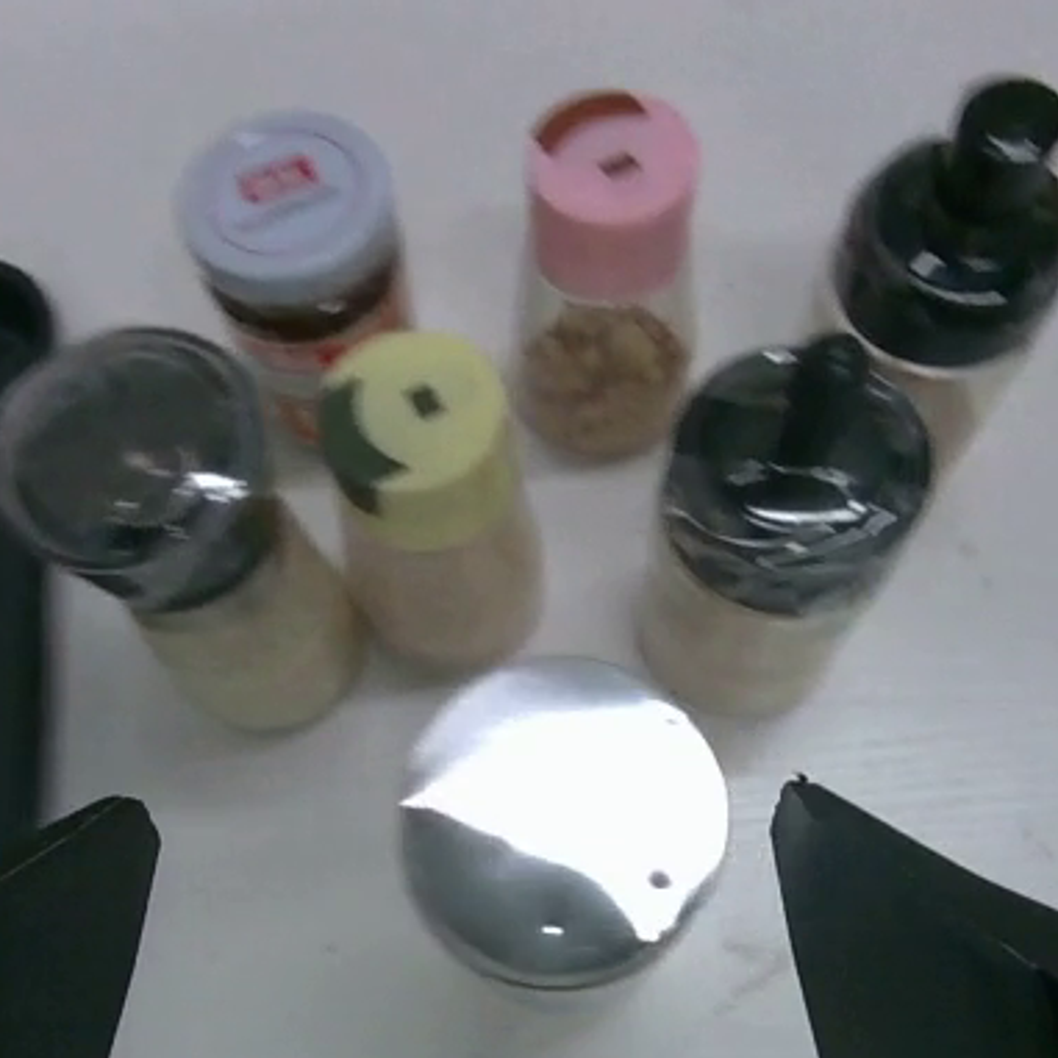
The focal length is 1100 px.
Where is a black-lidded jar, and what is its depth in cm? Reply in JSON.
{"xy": [951, 265], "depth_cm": 26.6}
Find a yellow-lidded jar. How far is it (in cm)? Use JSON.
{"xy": [415, 415], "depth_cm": 26.7}
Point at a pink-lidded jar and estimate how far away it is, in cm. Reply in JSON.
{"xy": [606, 340], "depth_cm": 32.7}
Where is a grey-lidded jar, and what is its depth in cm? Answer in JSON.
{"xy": [798, 479], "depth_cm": 24.8}
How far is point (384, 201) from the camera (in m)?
0.30
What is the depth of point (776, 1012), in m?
0.32
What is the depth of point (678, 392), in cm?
36.7
